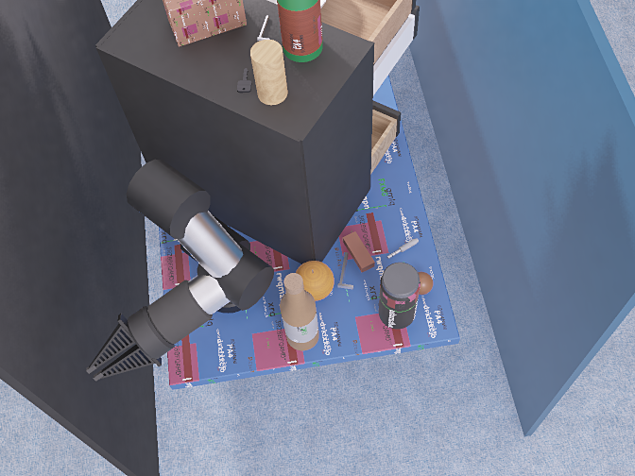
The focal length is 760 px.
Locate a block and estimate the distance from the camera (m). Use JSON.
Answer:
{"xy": [358, 251], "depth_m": 1.451}

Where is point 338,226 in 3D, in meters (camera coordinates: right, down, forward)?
(0.041, -0.023, 1.455)

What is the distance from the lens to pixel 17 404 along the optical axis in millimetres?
2235

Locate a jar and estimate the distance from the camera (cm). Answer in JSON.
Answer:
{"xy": [399, 295], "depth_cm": 126.2}

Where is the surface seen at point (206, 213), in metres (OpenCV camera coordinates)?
(-0.163, -0.035, 1.106)

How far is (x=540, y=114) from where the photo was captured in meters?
1.588

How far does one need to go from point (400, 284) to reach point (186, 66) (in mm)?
493

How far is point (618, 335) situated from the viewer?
2257 millimetres

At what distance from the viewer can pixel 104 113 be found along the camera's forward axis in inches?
85.36

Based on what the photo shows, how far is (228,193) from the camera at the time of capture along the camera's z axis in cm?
137.9

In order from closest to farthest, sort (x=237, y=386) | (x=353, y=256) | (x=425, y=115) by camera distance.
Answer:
(x=353, y=256), (x=237, y=386), (x=425, y=115)

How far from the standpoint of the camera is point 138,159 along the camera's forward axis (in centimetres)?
259.0

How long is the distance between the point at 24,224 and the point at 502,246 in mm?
1226

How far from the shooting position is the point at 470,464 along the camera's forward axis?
6.889 ft

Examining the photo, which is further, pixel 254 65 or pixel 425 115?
pixel 425 115

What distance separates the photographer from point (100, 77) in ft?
7.205

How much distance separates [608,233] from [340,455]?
1081 millimetres

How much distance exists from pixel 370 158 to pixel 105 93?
111.0 cm

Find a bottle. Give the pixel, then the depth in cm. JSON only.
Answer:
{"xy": [299, 314], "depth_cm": 124.7}

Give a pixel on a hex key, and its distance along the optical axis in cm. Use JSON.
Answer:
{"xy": [343, 273], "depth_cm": 144.2}

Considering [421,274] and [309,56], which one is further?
[421,274]
